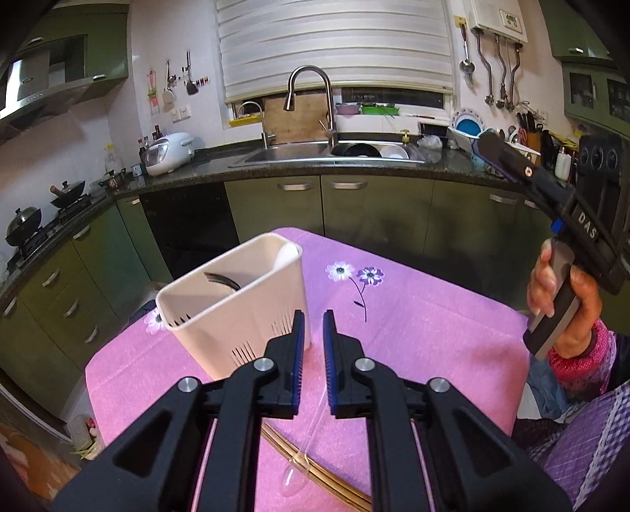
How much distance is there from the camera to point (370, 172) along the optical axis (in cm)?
77.4

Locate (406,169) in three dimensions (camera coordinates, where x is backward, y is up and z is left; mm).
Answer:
(-735, 301, -318)

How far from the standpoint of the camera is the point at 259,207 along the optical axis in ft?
3.14

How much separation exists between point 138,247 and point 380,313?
159.4 centimetres

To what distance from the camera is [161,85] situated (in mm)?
1136

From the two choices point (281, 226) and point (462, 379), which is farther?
point (281, 226)

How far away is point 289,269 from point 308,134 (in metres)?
1.19

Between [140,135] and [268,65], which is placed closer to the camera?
[268,65]

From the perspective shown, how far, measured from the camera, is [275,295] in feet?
0.73

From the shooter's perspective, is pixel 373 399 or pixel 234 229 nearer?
pixel 373 399

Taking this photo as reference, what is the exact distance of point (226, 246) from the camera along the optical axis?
1.12 metres

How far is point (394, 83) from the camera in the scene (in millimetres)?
1027

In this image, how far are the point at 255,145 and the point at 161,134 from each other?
0.77m

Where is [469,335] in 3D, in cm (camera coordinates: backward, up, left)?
(-29.4, -11.5, -23.5)

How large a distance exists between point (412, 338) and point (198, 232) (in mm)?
1097

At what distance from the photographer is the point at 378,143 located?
1.10 metres

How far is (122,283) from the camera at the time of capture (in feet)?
4.04

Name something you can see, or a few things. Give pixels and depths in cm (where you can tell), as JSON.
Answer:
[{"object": "clear plastic spoon", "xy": [303, 453]}, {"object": "pink tablecloth", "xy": [414, 315], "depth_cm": 34.4}]
